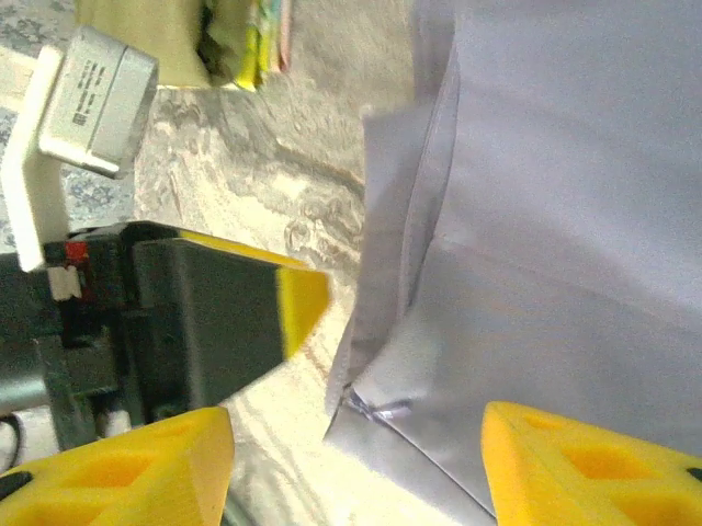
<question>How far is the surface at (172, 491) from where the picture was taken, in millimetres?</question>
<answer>66 millimetres</answer>
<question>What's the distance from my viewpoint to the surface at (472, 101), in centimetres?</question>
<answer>19.8 centimetres</answer>
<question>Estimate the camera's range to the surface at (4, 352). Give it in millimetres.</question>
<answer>128 millimetres</answer>
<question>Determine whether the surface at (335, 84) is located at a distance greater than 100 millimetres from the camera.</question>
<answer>yes</answer>
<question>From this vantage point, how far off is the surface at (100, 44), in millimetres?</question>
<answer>132 millimetres</answer>
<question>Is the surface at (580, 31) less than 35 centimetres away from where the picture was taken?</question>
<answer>yes</answer>
